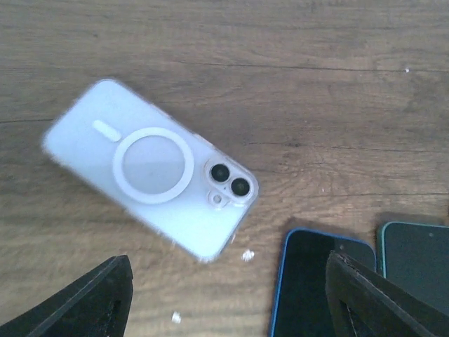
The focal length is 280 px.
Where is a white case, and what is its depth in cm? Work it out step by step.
Pixel: (116, 140)
Opposite edges: (69, 110), (238, 225)
Size in the image = sqrt((238 - 69)^2 + (225 - 110)^2) = 204 px
True size ≈ 14.6 cm
Depth = focal length * true size / size in the image = 280 * 14.6 / 204 = 20.0 cm
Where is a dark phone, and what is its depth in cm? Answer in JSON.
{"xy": [302, 315], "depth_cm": 19.0}
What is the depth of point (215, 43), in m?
0.242
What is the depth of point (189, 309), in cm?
18.5
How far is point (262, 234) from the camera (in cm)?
20.6
